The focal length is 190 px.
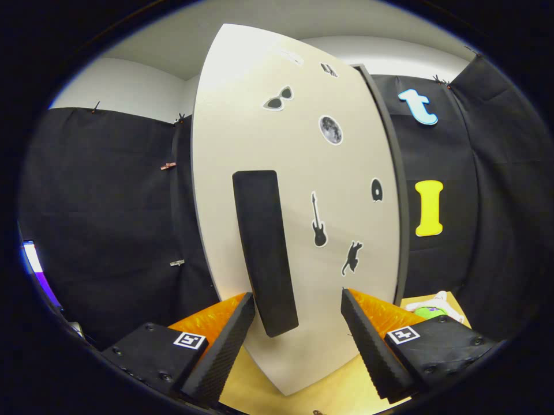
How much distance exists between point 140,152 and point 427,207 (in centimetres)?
167.6

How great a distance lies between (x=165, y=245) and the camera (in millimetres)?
1018

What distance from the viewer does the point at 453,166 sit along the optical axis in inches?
23.44

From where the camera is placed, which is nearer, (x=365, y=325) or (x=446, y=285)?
(x=365, y=325)

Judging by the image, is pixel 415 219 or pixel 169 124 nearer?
pixel 415 219

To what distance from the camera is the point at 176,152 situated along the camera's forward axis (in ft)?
3.85

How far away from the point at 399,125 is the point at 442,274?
2.950ft

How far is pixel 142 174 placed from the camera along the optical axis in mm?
972

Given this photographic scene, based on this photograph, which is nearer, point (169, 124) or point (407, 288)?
point (407, 288)

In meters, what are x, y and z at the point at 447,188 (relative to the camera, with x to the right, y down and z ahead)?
(0.798, -0.119, 0.620)

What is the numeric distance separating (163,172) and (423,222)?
155.1 cm

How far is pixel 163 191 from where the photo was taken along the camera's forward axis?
1.09 meters

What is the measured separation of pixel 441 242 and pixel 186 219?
1.46 metres

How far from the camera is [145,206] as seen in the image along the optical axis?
0.96m

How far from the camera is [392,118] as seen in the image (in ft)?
2.29

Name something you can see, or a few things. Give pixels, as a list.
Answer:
- long black vertical handle (264,248)
- tall cream cabinet door (302,190)
- wooden tabletop (336,392)

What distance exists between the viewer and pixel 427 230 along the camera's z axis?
67.2cm

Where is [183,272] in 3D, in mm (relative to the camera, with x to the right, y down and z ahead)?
(-615, 473, 1054)
